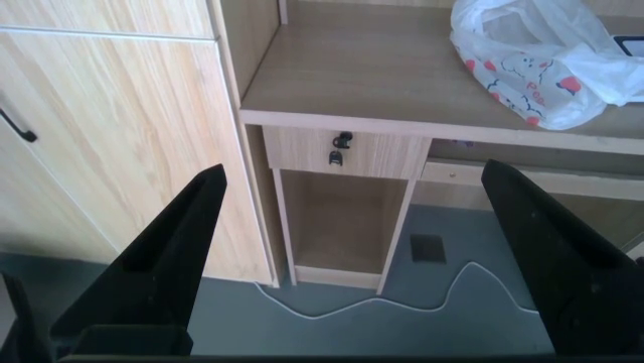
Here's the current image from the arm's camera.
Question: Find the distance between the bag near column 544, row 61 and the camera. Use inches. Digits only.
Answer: 19.5

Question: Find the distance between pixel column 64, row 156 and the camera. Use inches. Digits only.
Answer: 26.4

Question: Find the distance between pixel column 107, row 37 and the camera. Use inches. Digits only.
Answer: 18.6

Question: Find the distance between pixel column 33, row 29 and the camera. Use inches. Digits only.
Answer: 18.7

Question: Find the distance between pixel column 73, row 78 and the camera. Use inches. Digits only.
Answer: 20.8

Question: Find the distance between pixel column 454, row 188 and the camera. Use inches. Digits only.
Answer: 47.5

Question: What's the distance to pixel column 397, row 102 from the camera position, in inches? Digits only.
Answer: 22.4

